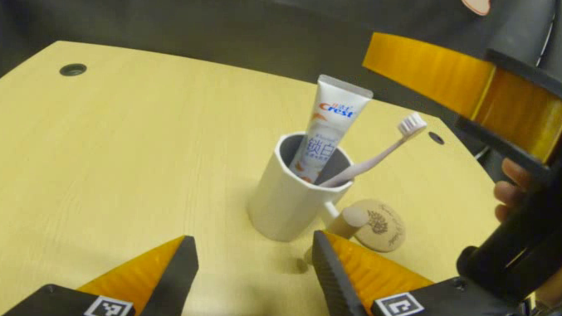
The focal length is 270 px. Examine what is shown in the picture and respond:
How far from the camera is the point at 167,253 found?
12.1cm

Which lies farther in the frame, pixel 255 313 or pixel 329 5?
pixel 329 5

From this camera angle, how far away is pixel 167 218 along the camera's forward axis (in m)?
0.24

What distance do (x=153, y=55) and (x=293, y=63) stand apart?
328 millimetres

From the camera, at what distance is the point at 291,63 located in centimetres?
58.4

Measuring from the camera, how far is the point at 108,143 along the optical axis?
283 mm

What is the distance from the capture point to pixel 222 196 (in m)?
0.29

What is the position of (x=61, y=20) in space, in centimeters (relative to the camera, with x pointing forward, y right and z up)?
(41.2, -55.7, 38.4)

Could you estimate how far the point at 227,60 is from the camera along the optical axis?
56.5 cm

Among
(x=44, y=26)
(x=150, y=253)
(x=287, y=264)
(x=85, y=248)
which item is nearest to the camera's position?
(x=150, y=253)

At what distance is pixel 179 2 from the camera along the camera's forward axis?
0.45 meters

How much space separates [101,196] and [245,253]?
0.532 feet

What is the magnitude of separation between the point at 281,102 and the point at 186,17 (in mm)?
305

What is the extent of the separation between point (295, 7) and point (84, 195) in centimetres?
54.7

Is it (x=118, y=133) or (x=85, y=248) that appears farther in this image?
(x=118, y=133)

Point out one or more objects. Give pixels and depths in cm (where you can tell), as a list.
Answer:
- toothpaste tube (336, 123)
- round cork coaster (379, 226): 33.1 cm
- wooden counter (72, 171): 23.3 cm
- white cup (288, 197): 22.5 cm

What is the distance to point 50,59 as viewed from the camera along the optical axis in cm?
37.4

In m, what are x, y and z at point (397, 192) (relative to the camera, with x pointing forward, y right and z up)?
(0.399, 0.188, -0.068)
